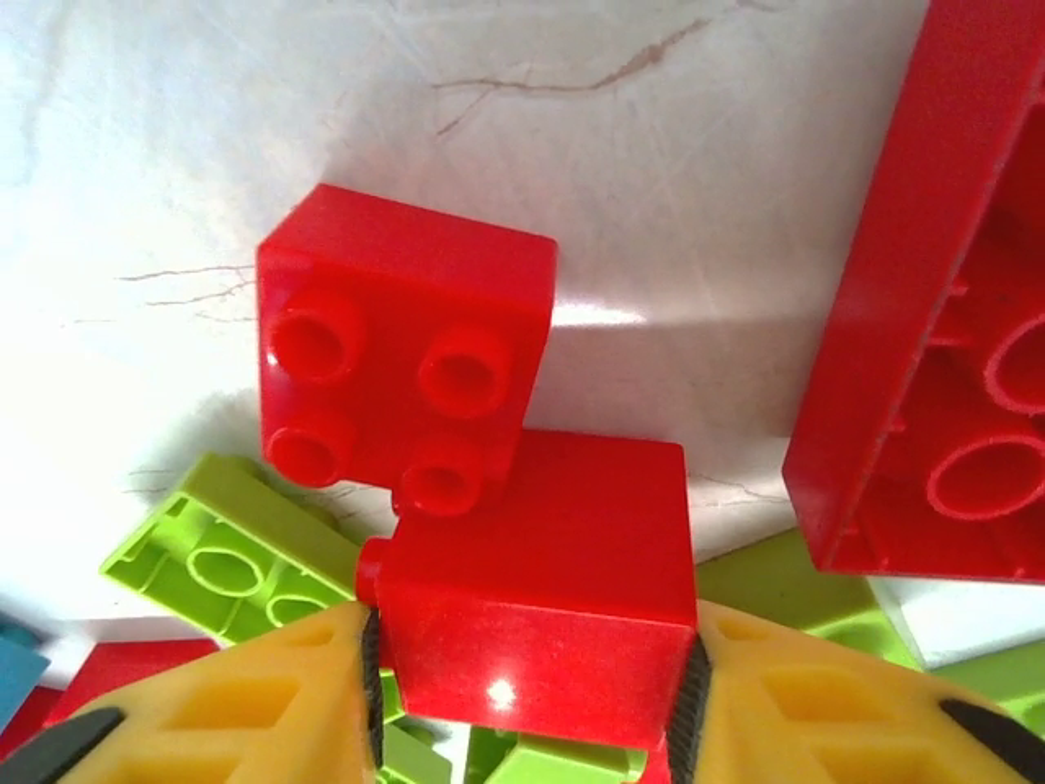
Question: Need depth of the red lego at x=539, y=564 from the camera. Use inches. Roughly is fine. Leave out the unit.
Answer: 3

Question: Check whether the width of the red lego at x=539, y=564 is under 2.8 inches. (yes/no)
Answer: Yes.

